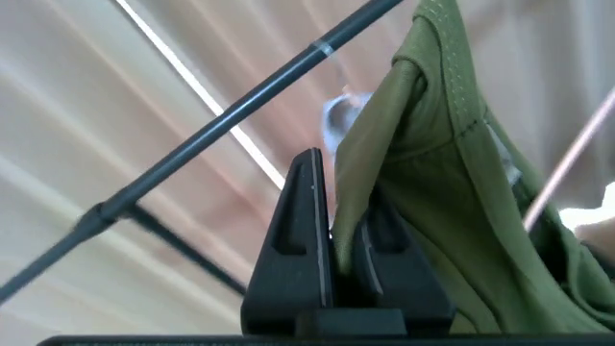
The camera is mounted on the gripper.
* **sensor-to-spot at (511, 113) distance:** 27.5 inches
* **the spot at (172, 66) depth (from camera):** 21.2 inches
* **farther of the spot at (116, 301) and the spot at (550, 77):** The spot at (116, 301)
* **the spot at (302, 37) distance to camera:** 21.6 inches
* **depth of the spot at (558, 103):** 27.8 inches
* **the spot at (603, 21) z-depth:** 24.6 inches
